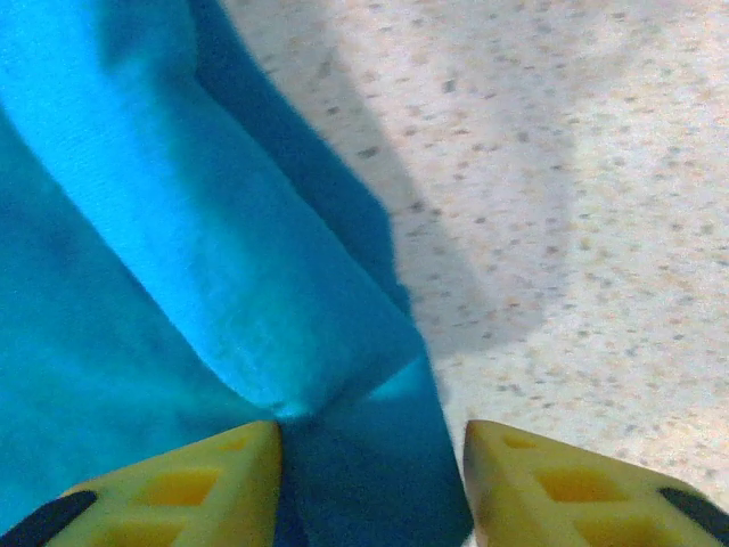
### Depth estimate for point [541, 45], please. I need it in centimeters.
Approximately 13.6 centimeters.

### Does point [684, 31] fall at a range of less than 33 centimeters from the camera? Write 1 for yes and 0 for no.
1

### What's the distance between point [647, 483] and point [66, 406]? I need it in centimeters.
Approximately 11.7 centimeters.

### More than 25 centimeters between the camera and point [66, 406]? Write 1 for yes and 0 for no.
0

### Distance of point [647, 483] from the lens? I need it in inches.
Approximately 2.5 inches.

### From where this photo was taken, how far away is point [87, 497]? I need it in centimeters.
Approximately 6.3 centimeters.

